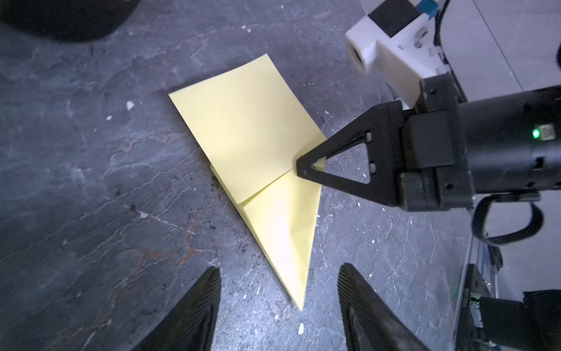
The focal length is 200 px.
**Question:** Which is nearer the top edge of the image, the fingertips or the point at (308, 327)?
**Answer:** The fingertips.

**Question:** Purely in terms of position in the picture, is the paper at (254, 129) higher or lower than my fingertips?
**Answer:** Higher.

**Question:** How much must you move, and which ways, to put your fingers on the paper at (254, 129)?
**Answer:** 22mm to the left, 34mm up, 117mm forward.

